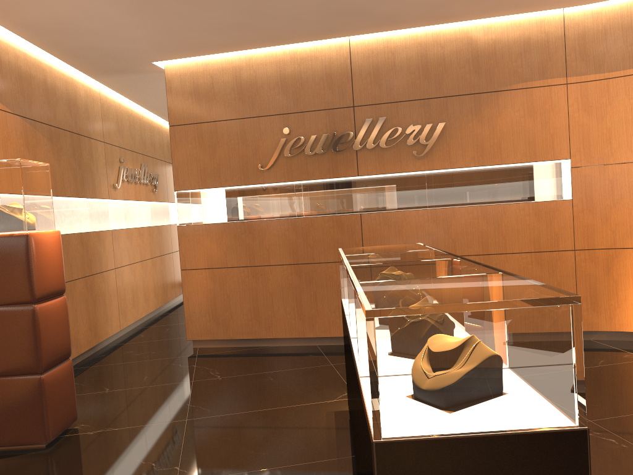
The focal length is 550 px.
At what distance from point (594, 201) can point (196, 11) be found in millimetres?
4200

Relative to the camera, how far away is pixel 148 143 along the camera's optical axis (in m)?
9.07

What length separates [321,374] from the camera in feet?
16.6

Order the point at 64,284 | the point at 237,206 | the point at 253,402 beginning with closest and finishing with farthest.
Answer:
the point at 64,284 → the point at 253,402 → the point at 237,206

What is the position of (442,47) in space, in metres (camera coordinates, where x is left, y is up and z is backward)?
(-1.31, 1.97, -5.67)

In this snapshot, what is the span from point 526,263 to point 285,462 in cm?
348

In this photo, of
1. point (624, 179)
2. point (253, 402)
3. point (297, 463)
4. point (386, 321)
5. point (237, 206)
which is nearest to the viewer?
point (386, 321)

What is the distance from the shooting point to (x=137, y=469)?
11.1 ft

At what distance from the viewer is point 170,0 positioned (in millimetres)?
4489

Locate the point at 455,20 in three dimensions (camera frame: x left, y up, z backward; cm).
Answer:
(-140, 217, -549)

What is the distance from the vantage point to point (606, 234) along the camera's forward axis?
5450 mm

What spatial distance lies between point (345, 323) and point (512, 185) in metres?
3.12

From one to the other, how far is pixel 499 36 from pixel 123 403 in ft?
16.3

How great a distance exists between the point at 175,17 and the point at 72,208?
253 centimetres

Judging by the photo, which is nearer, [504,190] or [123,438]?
[123,438]

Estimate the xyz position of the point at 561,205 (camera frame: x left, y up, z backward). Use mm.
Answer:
(-2477, 328, -5541)

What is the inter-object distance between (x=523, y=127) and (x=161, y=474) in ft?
15.0

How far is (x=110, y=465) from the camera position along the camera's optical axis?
136 inches

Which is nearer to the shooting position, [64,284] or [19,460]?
[19,460]

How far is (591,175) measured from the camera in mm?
5460

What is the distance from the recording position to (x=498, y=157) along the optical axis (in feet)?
18.5

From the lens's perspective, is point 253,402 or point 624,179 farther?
point 624,179

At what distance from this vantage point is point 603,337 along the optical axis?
5.57 m
